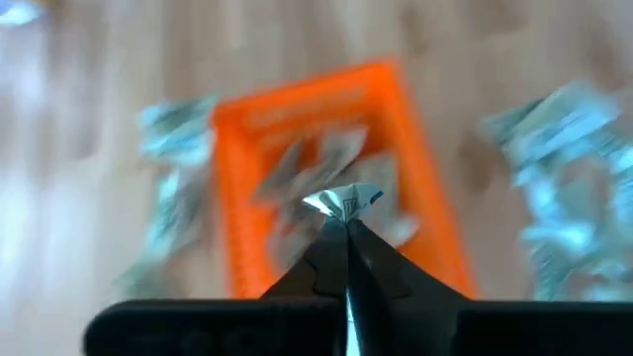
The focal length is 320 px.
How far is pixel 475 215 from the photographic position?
20.6cm

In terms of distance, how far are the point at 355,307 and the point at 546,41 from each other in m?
0.255

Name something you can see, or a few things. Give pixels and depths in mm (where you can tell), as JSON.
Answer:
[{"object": "single sweetener packet", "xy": [345, 201]}, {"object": "orange tray", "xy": [235, 188], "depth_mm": 189}]

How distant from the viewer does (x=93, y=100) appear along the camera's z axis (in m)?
0.283

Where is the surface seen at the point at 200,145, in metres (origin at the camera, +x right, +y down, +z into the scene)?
(-0.091, -0.027, 0.247)

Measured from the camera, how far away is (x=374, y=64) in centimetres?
18.4

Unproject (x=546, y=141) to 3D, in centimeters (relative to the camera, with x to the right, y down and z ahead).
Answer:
(14.1, -2.4, 19.6)

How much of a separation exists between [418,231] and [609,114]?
0.137 metres

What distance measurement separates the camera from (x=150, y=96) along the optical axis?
27.4 cm

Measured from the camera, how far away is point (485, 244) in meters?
0.200

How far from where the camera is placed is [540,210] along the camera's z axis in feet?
0.643

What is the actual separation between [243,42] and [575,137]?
0.838 ft

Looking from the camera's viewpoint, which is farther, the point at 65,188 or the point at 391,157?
the point at 65,188

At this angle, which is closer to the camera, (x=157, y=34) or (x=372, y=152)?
(x=372, y=152)

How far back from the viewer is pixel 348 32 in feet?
0.859

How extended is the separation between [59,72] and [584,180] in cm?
43.5

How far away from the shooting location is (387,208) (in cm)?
20.6

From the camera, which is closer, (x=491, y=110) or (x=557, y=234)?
(x=557, y=234)
